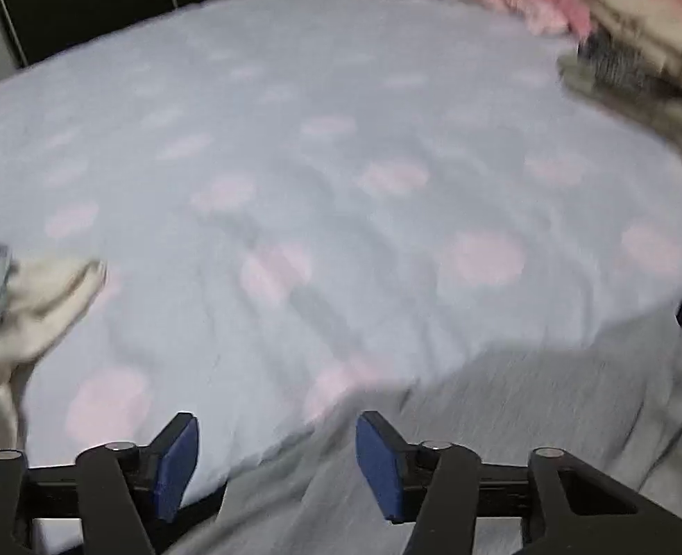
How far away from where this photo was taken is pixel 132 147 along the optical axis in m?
0.661

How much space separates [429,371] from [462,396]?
2.56 inches

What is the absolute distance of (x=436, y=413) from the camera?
0.271 m

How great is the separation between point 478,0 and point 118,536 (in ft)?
4.263

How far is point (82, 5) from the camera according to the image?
1905 mm

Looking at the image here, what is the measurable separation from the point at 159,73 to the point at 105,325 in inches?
26.72

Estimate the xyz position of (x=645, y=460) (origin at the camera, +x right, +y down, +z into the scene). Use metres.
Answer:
(0.197, 0.112, 0.273)

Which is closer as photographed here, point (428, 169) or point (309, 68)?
point (428, 169)

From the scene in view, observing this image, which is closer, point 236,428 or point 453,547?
point 453,547

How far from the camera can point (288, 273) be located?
1.415ft

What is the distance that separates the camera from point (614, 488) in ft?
0.258

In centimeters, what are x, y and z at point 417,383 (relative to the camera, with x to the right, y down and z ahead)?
(5.0, 6.8, 32.8)

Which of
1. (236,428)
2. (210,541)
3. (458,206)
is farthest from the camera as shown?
(458,206)

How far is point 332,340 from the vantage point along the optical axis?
371 mm

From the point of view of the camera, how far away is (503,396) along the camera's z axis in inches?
10.43

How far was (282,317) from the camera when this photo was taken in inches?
15.53

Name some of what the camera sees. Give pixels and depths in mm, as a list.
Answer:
- bed sheet (277, 149): 601 mm
- grey garment (486, 428): 258 mm

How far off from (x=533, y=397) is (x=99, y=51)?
1.335 m
